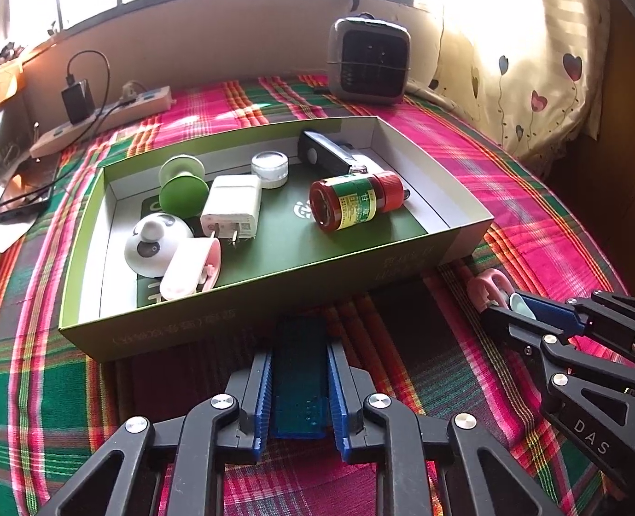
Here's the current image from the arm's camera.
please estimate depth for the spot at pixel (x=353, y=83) around 0.342 m
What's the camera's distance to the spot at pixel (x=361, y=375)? around 0.092 m
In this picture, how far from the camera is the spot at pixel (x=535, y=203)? around 0.247 m
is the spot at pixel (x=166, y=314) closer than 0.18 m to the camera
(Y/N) Y
